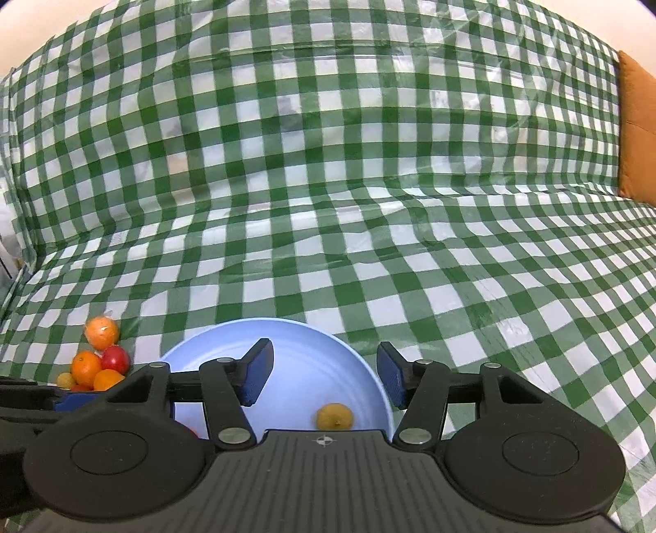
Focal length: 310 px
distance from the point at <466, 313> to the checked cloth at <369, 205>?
20.9 centimetres.
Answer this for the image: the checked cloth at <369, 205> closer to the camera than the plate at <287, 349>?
No.
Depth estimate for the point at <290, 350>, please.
25.2 centimetres.
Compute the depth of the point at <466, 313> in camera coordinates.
28.2 centimetres.
